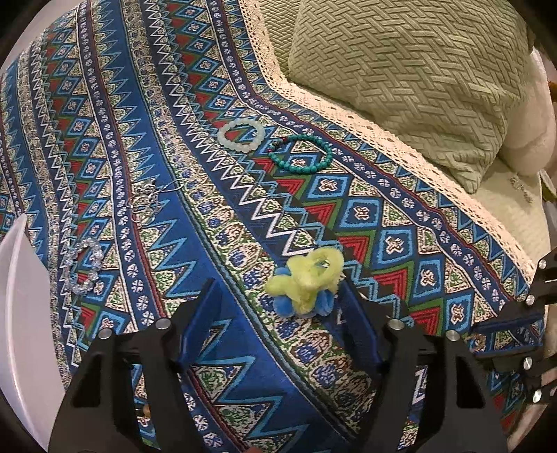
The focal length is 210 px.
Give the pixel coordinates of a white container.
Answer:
(21, 314)

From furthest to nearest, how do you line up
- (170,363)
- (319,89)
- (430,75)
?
(319,89)
(430,75)
(170,363)

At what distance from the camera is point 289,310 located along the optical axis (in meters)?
0.107

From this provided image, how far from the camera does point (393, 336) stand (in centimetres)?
6.6

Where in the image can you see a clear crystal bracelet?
[84, 267]

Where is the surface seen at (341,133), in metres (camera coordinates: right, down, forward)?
(0.071, -0.104, 0.215)

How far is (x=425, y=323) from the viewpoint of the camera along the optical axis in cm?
9.9

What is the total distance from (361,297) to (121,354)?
0.108 meters

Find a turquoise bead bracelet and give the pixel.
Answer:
(301,153)

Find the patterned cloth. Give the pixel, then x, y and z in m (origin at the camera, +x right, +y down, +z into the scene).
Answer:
(244,223), at (-0.024, -0.003, 0.155)

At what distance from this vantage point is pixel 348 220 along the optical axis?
5.85 inches

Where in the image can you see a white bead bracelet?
[241,134]

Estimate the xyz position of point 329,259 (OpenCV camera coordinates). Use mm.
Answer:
(24, 15, 97)

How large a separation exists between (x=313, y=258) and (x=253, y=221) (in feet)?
0.220

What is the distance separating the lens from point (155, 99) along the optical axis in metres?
0.227

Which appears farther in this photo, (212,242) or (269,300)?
(212,242)

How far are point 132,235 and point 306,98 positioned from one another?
0.283m

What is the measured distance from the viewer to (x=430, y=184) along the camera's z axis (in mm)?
163

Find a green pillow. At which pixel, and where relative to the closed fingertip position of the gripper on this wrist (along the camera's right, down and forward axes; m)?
[400, 77], offset (0.131, -0.193, 0.026)

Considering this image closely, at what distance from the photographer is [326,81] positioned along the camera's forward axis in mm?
250

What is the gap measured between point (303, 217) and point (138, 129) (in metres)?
0.256

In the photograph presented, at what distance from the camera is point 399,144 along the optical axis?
197 mm

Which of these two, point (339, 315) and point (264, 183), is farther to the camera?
point (264, 183)
